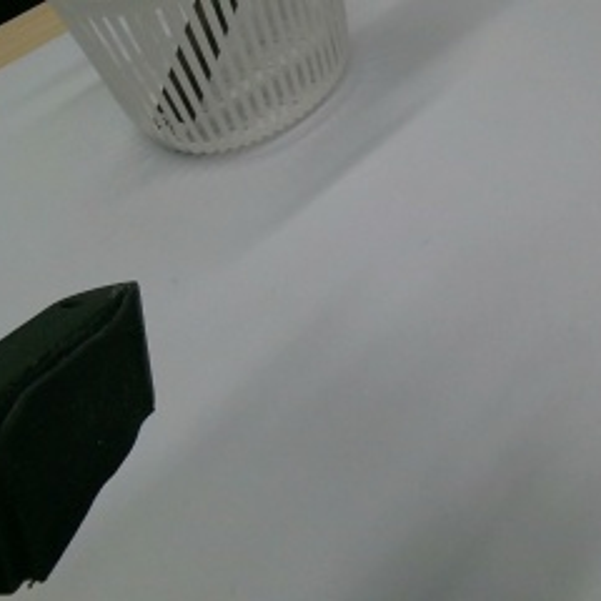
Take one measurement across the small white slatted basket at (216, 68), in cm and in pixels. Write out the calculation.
Real span: about 11.2 cm
Edge pixels: (101, 76), (339, 76)
Span in pixels = 339 - 101 = 238 px
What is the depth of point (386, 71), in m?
0.295
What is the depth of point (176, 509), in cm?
18.3
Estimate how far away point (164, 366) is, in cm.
21.3
